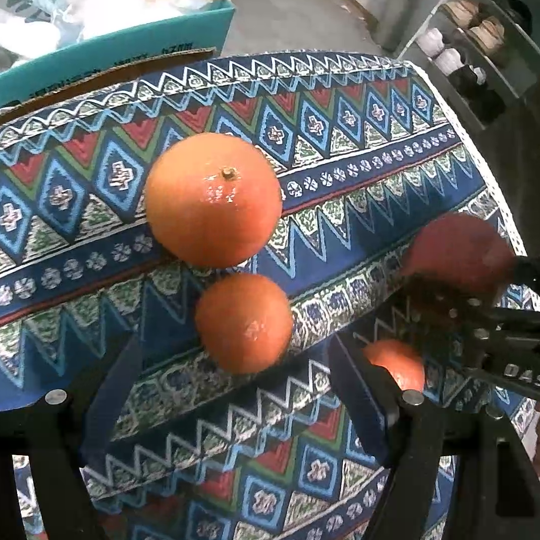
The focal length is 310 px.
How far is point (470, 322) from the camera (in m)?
0.106
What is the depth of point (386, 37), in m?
0.932
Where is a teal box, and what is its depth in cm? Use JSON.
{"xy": [57, 68], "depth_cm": 22.0}
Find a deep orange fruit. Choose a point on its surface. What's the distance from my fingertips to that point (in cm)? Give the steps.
Where the fingertips would meet: at (232, 333), depth ≈ 13.1 cm
Deep orange fruit: at (214, 205), depth ≈ 12.7 cm
Forward = object depth - fingertip depth = 12.7 - 13.1 = -0.4 cm
Right of the fingertips ≈ -0.8 cm
Down from the fingertips ≈ -5.4 cm
Distance = sqrt(forward^2 + right^2 + down^2) = sqrt((-0.4)^2 + (-0.8)^2 + (-5.4)^2) = 5.5 cm
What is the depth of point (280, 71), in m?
0.205
